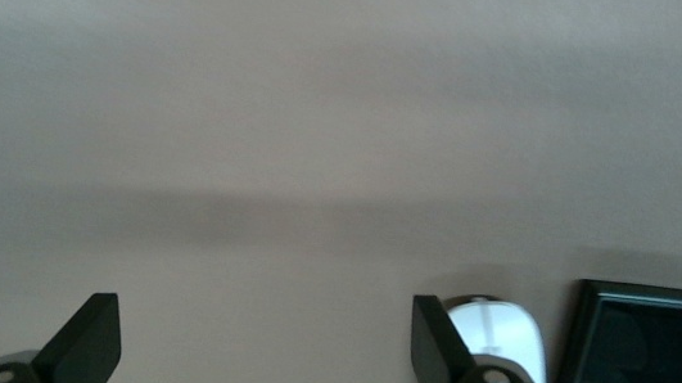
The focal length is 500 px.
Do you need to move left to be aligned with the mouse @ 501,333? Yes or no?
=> no
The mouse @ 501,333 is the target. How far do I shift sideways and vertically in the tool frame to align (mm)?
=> 118 to the right / 52 down
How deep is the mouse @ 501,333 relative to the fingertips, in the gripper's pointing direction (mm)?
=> 93
